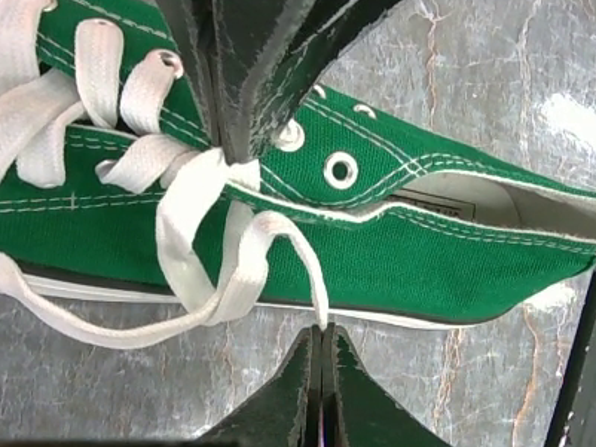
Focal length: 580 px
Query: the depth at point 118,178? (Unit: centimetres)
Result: It's about 14.2 centimetres away.
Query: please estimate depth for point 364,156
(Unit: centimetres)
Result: Maybe 15.5 centimetres.
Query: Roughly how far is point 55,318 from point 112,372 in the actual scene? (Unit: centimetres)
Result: Straight line: 4.7 centimetres.
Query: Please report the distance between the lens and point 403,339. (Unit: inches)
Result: It's roughly 8.9 inches from the lens.
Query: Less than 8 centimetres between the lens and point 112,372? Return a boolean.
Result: False
